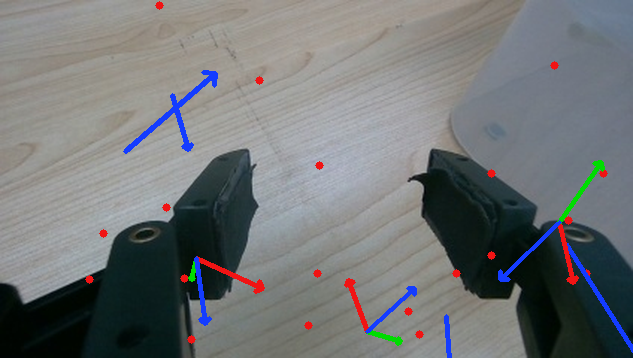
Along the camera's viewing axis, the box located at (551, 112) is 13.9 cm out.
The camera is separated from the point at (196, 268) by 7.8 cm.
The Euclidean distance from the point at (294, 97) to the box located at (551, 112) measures 13.2 cm.
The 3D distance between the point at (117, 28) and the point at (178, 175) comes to 12.5 cm.
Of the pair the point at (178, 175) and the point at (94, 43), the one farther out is the point at (94, 43).
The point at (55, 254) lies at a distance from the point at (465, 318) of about 19.1 cm.
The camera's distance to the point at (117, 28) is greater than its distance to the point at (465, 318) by 6.6 cm.
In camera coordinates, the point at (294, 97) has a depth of 20.0 cm.
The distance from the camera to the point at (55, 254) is 14.7 cm.
